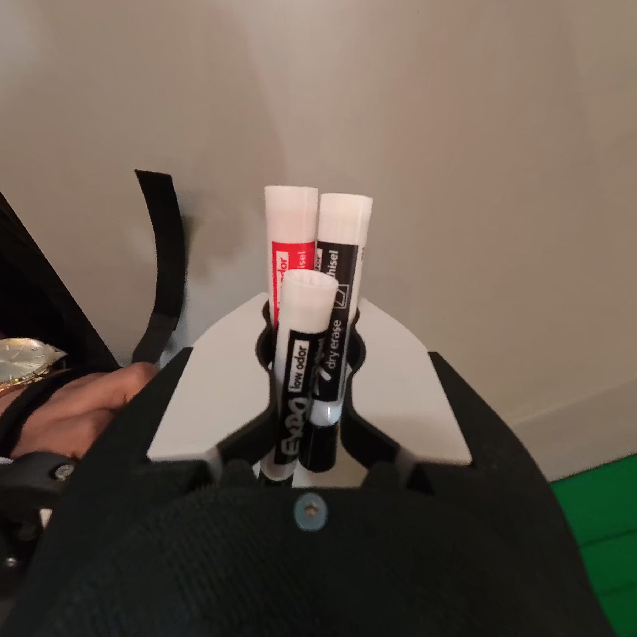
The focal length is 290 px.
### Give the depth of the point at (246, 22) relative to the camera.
17 cm

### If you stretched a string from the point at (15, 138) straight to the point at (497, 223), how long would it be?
34 cm

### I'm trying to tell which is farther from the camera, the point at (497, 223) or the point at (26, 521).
the point at (497, 223)

